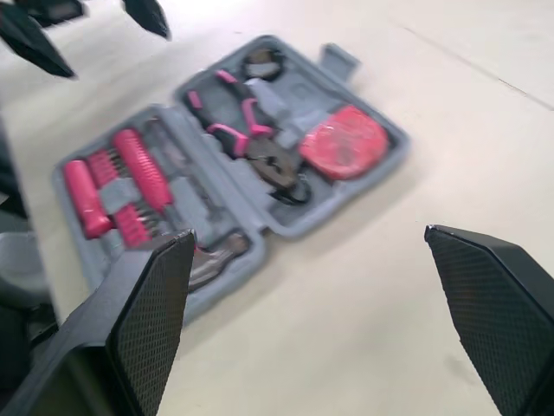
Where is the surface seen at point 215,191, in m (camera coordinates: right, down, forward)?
(-0.046, -0.012, 0.252)

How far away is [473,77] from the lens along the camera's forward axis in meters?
0.270

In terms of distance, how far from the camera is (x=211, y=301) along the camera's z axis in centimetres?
21.6

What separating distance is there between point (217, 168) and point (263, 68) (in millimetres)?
121

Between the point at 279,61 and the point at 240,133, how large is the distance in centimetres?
8.9

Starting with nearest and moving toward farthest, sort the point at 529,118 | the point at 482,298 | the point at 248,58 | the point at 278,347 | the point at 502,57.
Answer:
the point at 482,298
the point at 278,347
the point at 529,118
the point at 502,57
the point at 248,58

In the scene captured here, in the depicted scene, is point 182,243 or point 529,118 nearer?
point 182,243

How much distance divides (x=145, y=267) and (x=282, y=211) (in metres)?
0.173

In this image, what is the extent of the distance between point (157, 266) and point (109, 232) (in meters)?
0.215

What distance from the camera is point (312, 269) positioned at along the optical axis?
219 mm

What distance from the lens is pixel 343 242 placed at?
0.224 meters

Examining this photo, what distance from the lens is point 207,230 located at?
24.0cm

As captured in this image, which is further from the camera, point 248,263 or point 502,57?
point 502,57

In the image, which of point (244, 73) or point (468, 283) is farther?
point (244, 73)

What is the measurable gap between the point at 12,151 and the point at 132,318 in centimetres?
40.0

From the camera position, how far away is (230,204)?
0.242m

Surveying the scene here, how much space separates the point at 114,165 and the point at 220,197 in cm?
11.6

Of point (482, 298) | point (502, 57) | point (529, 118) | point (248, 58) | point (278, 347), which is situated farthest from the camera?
point (248, 58)

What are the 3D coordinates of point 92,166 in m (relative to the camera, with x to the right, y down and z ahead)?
(-0.166, -0.037, 0.298)

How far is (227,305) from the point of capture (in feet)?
0.721

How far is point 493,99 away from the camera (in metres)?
0.256

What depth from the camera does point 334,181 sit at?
237mm

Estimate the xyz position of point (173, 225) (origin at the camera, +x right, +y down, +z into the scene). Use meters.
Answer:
(-0.078, 0.013, 0.250)
